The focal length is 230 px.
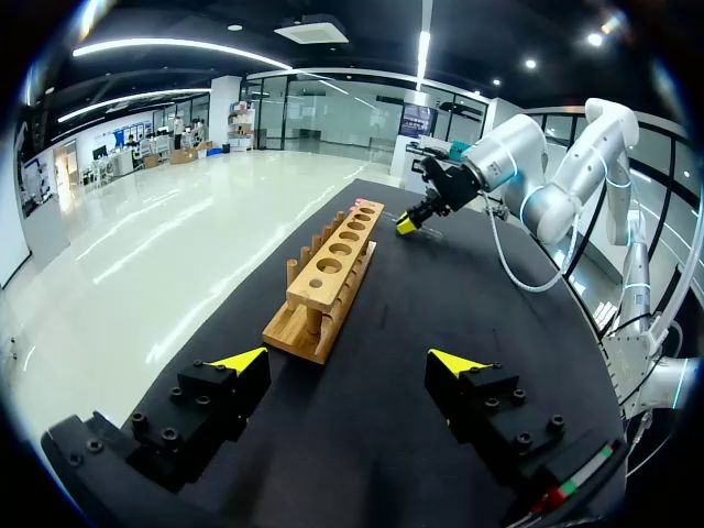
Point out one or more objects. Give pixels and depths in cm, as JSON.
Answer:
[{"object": "rack", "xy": [331, 276], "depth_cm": 19.8}]

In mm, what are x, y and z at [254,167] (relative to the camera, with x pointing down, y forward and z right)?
(-2036, 4035, -2075)

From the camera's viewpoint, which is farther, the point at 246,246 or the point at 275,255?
the point at 246,246

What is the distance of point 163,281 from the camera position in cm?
132.4

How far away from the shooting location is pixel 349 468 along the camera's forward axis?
0.433 ft

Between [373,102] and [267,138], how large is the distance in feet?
9.668

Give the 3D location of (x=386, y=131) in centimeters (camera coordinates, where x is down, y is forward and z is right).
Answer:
(-349.4, 513.7, 74.2)

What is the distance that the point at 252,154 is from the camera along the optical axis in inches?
196.41

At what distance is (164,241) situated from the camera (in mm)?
1747

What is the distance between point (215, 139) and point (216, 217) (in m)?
4.361

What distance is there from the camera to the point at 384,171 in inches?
175.58

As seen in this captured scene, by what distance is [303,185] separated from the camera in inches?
133.58

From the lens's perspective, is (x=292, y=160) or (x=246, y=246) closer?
(x=246, y=246)

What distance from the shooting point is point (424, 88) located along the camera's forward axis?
4.228m

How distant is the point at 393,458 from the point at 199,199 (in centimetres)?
358.2

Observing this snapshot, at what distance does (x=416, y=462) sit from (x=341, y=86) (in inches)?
257.77

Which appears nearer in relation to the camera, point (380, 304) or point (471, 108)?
point (380, 304)

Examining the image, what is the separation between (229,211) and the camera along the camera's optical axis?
2.420 m
